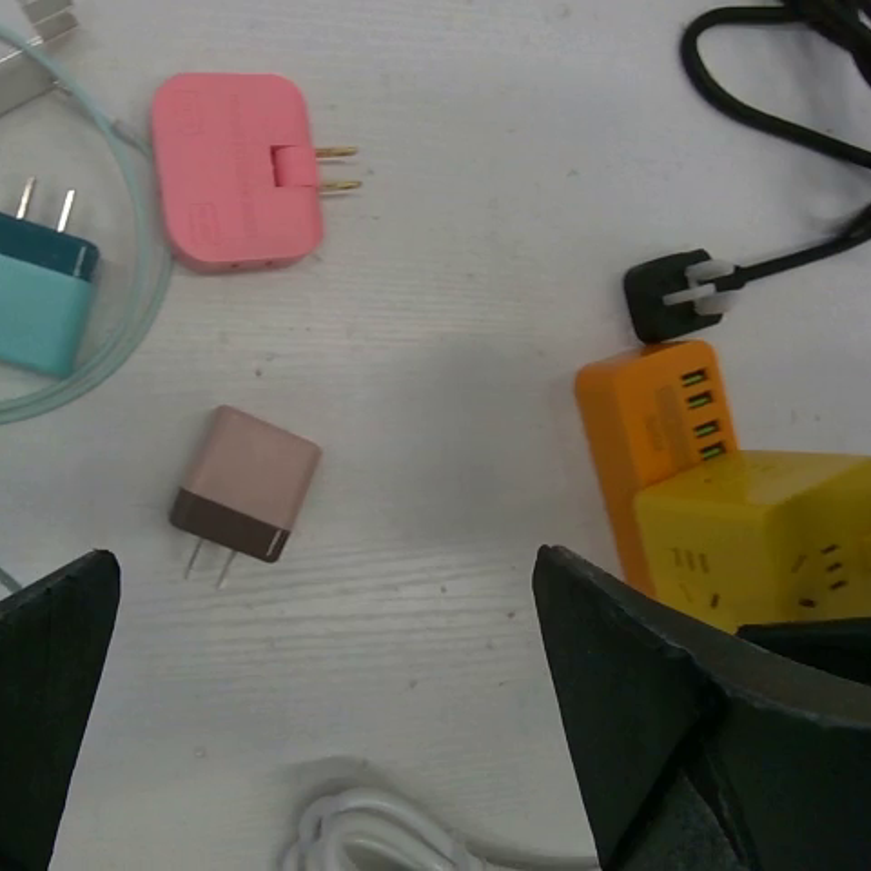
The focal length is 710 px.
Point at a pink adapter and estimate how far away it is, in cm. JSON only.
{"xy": [236, 158], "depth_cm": 24.2}
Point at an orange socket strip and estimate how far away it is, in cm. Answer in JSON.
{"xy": [655, 412], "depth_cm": 27.5}
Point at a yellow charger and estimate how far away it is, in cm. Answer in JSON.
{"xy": [757, 536], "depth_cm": 22.2}
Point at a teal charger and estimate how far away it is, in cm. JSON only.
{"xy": [19, 282], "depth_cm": 21.6}
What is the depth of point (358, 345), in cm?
27.5
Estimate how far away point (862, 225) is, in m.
0.31
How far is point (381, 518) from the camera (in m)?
0.28
